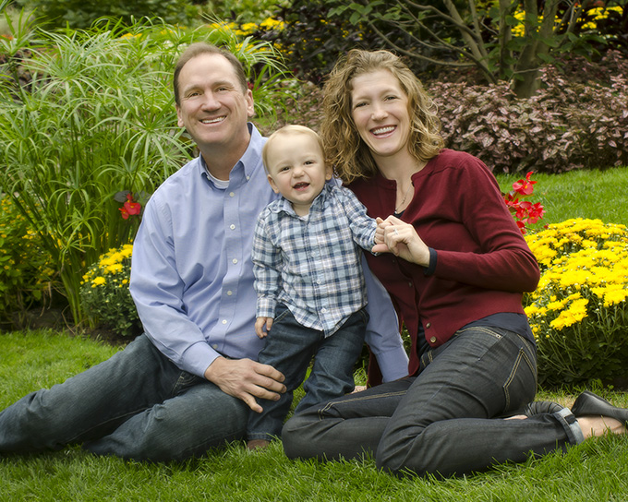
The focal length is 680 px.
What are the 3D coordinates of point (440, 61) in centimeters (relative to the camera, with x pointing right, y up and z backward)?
(148, 221, -795)

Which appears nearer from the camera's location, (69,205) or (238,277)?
(238,277)

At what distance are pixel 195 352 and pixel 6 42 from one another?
2893 mm

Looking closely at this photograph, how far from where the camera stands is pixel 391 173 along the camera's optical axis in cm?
270

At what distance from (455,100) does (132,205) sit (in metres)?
4.06

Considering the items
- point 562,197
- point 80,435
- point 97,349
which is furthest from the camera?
point 562,197

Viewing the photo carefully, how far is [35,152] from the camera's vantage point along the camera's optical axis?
4.20m

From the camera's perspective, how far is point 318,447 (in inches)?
94.0

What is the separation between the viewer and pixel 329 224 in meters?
2.69

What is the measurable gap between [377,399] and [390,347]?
0.97 feet

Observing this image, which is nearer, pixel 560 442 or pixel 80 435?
pixel 560 442

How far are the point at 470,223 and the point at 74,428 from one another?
1681 mm

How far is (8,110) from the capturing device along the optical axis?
4.37m

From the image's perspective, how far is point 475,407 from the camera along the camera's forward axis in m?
2.23

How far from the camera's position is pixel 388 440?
219 cm

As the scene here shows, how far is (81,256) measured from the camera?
4605mm

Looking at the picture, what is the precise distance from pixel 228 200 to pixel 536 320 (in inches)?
56.7

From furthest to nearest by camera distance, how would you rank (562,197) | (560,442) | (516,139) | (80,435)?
(516,139), (562,197), (80,435), (560,442)

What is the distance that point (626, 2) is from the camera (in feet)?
24.9

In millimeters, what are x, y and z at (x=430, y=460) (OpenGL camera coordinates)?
(364, -654, -2121)

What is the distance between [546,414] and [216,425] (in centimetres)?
119

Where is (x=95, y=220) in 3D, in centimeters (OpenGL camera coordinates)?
(-140, 20, -436)

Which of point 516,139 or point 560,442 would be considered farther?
point 516,139
